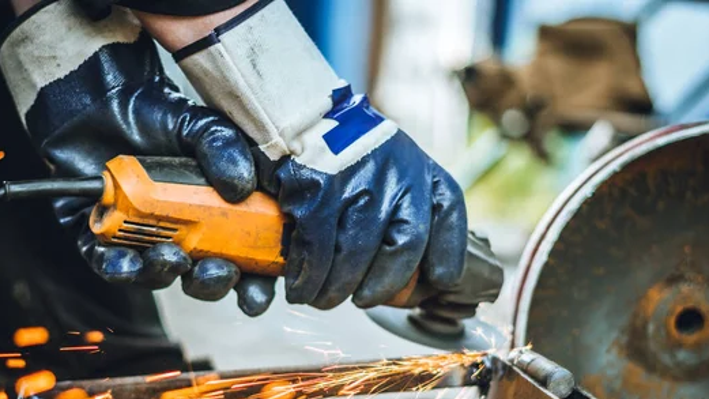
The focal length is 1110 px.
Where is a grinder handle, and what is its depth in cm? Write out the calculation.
Location: (207, 221)
Opposite edges: (106, 191), (471, 275)
Apparent span = sqrt((471 - 106)^2 + (275 - 191)^2) = 375 px
Real span: about 24.0 cm
Distance = focal length * real span / apparent span = 1110 * 24.0 / 375 = 71.0 cm
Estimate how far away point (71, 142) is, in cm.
74.7
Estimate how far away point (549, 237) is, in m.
0.81
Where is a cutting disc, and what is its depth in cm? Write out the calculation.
Location: (437, 341)
Opposite edges: (368, 315), (505, 343)
Apparent span = sqrt((505 - 368)^2 + (343 - 315)^2) = 140 px
Real span: about 11.5 cm
Distance = focal length * real span / apparent span = 1110 * 11.5 / 140 = 91.2 cm
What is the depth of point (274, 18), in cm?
73.3
